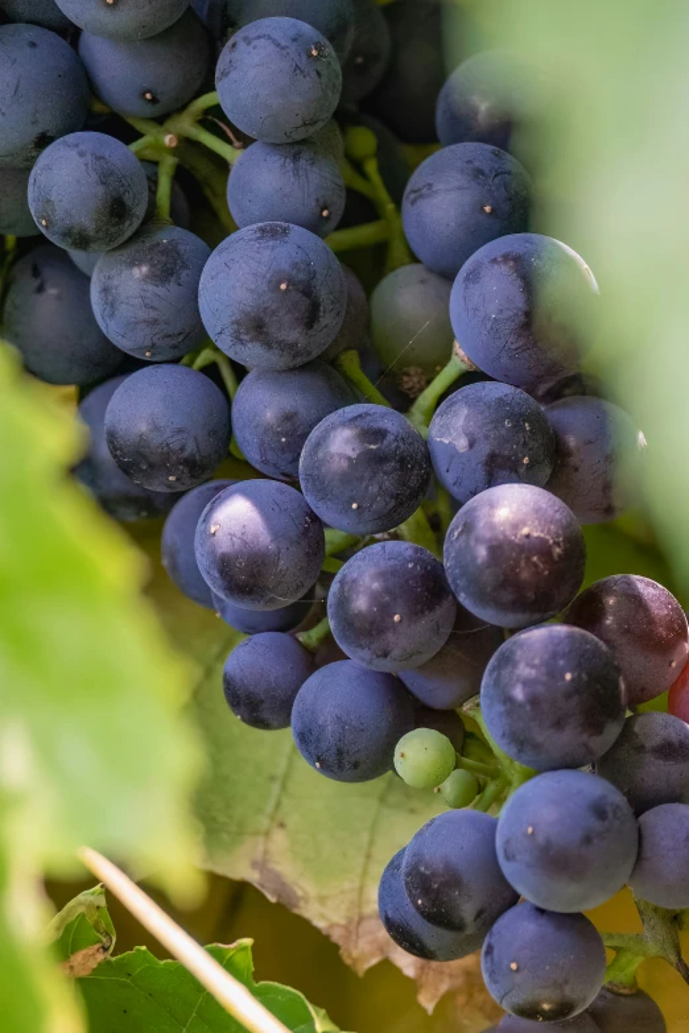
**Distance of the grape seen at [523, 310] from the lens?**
around 14.8 cm

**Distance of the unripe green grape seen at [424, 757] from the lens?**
around 14.6 cm

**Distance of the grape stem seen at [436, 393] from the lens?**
around 16.0 cm

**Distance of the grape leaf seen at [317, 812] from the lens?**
around 19.0 cm

